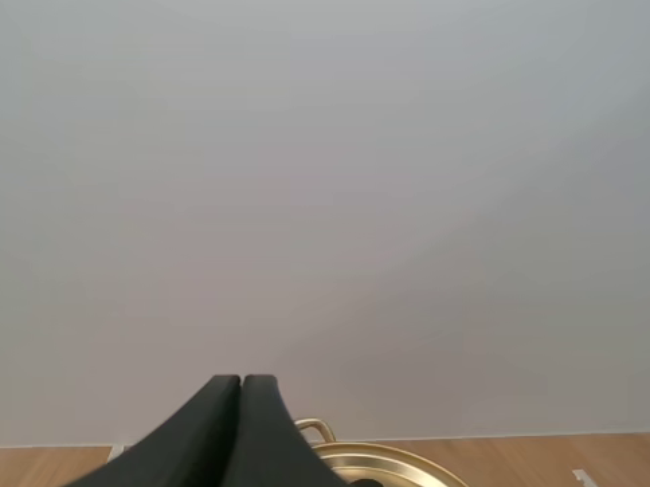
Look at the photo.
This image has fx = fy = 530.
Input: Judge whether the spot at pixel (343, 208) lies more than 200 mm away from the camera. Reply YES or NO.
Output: YES
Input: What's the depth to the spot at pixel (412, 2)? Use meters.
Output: About 0.439 m.
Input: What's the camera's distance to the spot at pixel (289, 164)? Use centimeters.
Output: Depth: 46.2 cm.
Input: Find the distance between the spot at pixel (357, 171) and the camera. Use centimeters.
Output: 47.0 cm or so.
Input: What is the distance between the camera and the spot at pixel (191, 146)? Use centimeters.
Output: Close to 44.8 cm.
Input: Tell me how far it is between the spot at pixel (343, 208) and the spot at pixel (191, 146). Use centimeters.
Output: They're about 14.4 cm apart.
